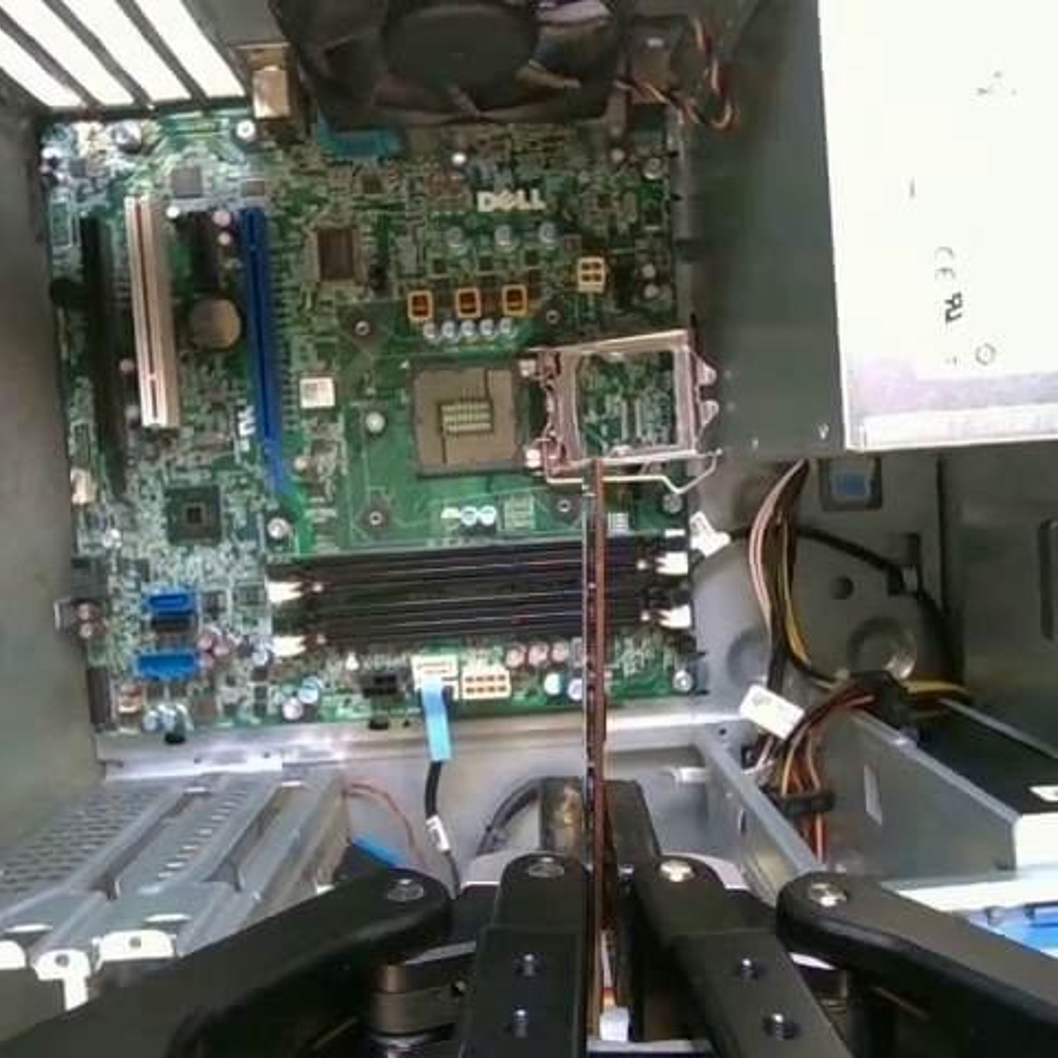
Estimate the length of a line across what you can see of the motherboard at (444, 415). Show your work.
True span: about 24.6 cm
Endpoints: (66, 430), (698, 405)
Apparent span = sqrt((698 - 66)^2 + (430 - 405)^2) = 632 px
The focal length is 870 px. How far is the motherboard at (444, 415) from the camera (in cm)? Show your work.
Distance from the camera = focal length * true span / apparent span = 870 * 24.6 / 632 = 33.9 cm
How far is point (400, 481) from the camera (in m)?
0.35
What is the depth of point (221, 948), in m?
0.10
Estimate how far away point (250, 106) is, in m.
0.34
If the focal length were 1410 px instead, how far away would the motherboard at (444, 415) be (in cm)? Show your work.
Distance from the camera = focal length * true span / apparent span = 1410 * 24.6 / 632 = 54.9 cm
